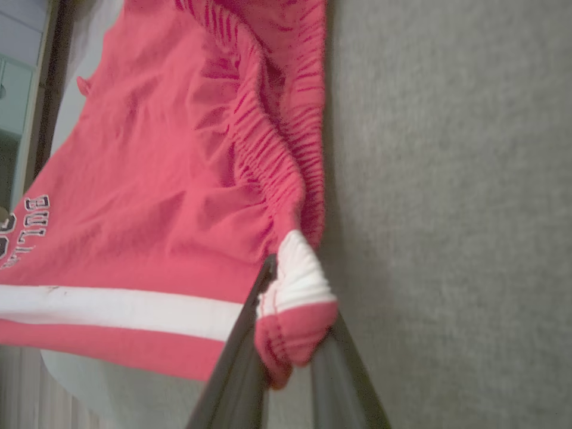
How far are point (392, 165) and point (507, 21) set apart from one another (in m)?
0.05

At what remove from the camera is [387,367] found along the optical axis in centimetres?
9.6

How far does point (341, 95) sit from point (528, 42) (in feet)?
0.19

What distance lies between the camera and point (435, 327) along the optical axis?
8.9 centimetres

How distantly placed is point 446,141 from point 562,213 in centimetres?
3.7

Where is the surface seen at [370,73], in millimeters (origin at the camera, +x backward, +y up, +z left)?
(-111, 51, -31)

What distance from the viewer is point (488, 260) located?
3.30 inches

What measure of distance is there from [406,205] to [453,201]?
1.4 centimetres

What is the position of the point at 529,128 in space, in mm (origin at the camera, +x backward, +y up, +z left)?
(-82, 24, -68)

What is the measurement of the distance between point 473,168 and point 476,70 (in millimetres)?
30

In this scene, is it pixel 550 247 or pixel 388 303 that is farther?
pixel 388 303

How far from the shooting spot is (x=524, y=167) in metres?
0.08

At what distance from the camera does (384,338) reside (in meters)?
0.10

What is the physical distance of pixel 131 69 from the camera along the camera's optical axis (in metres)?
0.24

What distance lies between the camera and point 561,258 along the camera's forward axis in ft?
0.25

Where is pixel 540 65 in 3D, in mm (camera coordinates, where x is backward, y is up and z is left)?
(-82, 42, -71)

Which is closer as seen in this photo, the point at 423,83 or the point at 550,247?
the point at 550,247

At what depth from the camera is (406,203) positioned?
98mm

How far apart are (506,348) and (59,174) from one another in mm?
309

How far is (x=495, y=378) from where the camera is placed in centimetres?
8.1
